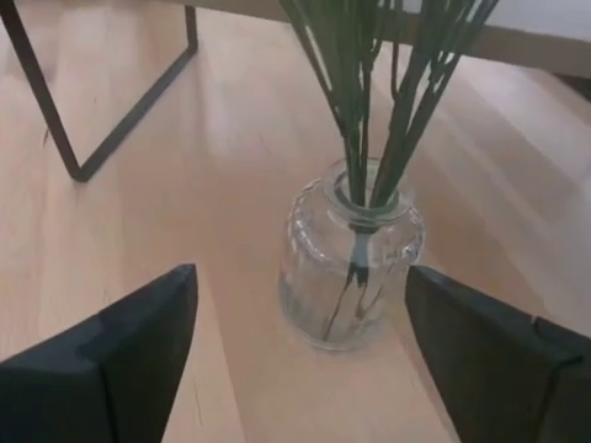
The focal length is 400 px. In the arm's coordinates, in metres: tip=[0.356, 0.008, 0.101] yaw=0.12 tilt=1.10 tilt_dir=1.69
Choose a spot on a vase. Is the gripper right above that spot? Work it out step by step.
Vase: pixel (346, 238)
Where the gripper would land: (288, 414)
Error right in the image ≈ 0.020 m
Error up in the image ≈ 0.040 m
Image right, in the arm's axes = (cos(yaw), sin(yaw)) = (cos(0.12), sin(0.12)) = (0.993, 0.120)
Image up, in the arm's axes = (-sin(yaw), cos(yaw)) = (-0.120, 0.993)
Move = error right * image right + error up * image up = 0.020 * (0.993, 0.120) + 0.040 * (-0.120, 0.993) = (0.015, 0.042) m
New position = tip + move = (0.356, 0.008) + (0.015, 0.042) = (0.371, 0.050) m
Length of the move = sqrt(0.015^2 + 0.042^2) = 0.045 m
Lined up (within 0.02 m)? 0.045 >= 0.02, so no
